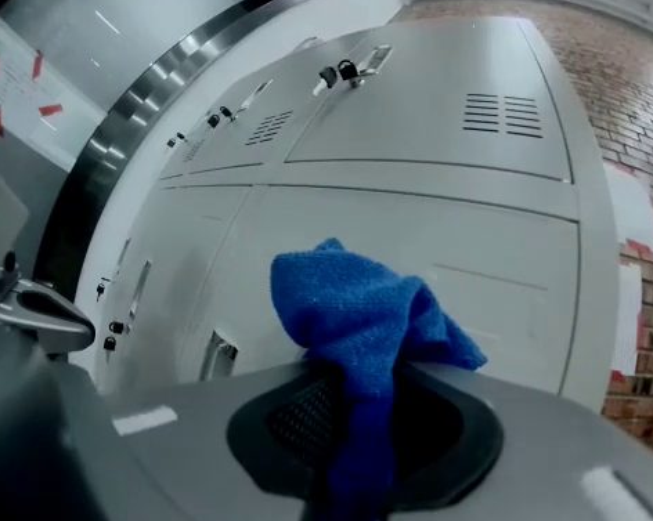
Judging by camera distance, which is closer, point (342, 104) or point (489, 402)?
point (489, 402)

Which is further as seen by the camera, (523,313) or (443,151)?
(443,151)

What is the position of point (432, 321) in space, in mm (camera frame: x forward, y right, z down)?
(83, 46, 28)

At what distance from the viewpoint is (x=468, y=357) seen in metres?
0.079

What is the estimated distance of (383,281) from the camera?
3.47 inches

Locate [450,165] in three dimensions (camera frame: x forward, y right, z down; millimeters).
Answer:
(124, 87, -69)

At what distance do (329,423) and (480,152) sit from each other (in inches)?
7.51

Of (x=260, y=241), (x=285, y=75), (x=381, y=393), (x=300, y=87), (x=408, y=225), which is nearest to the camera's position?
(x=381, y=393)

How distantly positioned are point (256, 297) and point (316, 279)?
9.9 centimetres

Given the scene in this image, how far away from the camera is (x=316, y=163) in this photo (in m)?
0.192

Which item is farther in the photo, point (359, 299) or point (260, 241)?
point (260, 241)

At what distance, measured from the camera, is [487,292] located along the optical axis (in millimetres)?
90

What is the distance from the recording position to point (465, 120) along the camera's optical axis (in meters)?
0.128

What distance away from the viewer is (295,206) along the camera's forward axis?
0.601 ft

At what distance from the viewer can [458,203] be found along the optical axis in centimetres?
11.2

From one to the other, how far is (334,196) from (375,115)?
0.105 metres

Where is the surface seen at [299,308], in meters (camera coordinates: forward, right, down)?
(0.087, -0.011, 0.020)

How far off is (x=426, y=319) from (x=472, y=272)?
0.043 m

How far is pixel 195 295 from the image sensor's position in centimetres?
21.9

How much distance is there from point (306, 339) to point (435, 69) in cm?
29.9

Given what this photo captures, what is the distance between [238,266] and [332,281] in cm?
13.6

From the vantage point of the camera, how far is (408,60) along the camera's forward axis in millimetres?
196

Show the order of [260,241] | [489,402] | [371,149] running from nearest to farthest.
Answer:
[489,402] → [371,149] → [260,241]
